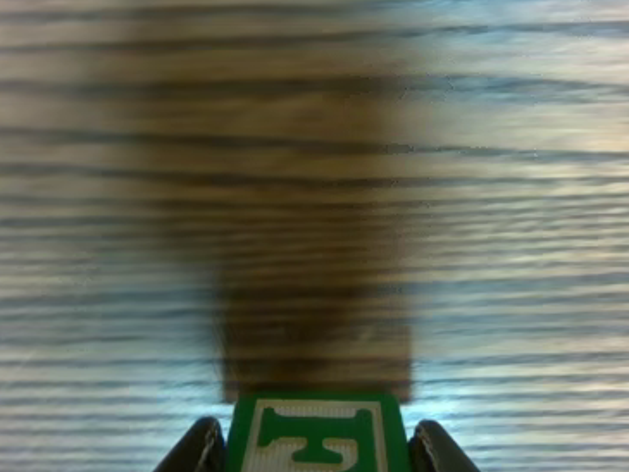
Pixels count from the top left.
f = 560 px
Q1. Work out how far the spot at (383, 359) is from the camera's viewpoint. [centimetres]
A1. 10.3 centimeters

Q2. How far apart are the spot at (383, 359) and the spot at (316, 273) in real space, point to point? [centimetres]
A2. 2.1 centimeters

Q3. What depth does the camera see the spot at (560, 78) at? [centimetres]
A3. 8.8 centimeters

Q4. the camera and the spot at (523, 264) more than 20 centimeters apart? Answer yes or no.
A4. no

Q5. The spot at (66, 290) — depth? [centimetres]
A5. 9.9 centimeters

Q6. Compute the depth of the spot at (68, 185) in camera coordinates. [centimetres]
A6. 9.3 centimeters

